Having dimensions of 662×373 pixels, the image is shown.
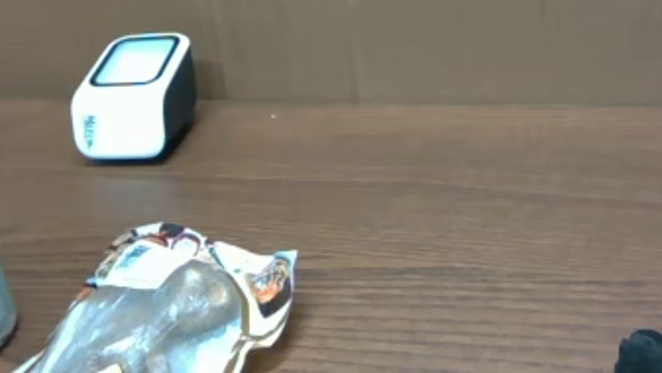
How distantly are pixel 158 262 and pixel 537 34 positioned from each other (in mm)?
384

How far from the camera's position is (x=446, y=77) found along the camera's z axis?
60.8 centimetres

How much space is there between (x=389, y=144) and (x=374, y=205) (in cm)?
9.9

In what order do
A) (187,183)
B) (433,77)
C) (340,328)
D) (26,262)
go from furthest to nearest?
1. (433,77)
2. (187,183)
3. (26,262)
4. (340,328)

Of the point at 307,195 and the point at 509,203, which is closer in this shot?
the point at 509,203

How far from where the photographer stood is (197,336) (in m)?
0.35

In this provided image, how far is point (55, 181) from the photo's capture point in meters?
0.56

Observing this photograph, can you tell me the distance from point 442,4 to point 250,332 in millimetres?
359

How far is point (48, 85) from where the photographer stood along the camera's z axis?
755 mm

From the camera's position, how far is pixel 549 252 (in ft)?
1.35

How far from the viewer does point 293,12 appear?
61.7 cm

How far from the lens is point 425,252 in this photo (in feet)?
1.39

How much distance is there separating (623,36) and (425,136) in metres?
0.19

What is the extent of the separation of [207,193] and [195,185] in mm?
21

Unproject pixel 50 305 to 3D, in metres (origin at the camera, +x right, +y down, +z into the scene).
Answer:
(-0.182, 0.076, 0.415)

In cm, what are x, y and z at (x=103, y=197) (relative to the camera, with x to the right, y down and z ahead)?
(-19.0, 0.9, 52.8)

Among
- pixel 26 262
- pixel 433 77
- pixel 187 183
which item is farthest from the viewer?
pixel 433 77

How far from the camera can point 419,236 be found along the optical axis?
1.442ft

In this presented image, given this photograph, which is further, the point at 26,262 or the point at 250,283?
the point at 26,262

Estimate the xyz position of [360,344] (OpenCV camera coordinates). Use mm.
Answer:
(16, 86, 361)

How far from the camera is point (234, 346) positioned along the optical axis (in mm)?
349

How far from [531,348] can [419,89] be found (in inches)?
12.99
